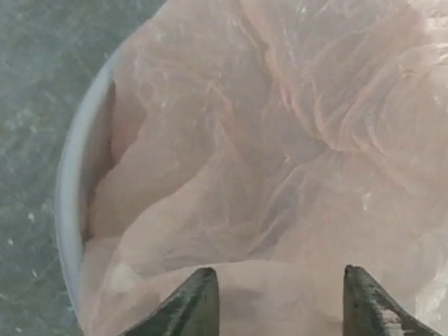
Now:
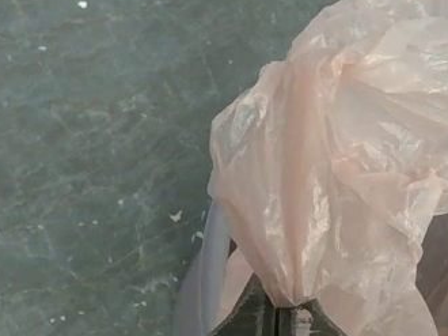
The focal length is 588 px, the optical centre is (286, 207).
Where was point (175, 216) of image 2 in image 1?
hidden
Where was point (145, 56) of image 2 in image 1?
[20, 71]
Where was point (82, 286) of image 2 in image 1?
[13, 305]
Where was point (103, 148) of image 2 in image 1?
[0, 170]
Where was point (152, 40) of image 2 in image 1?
[23, 54]
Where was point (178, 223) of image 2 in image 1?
hidden
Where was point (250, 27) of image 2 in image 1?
[118, 18]
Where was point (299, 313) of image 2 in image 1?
on the gripper
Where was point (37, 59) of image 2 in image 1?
out of view
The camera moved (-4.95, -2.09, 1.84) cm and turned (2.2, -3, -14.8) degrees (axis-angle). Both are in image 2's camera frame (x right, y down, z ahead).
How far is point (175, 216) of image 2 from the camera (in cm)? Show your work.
In image 1: hidden, so can't triangulate
Depth ≈ 48.8 cm
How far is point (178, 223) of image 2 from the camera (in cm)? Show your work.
In image 1: hidden, so can't triangulate
Depth ≈ 48.8 cm
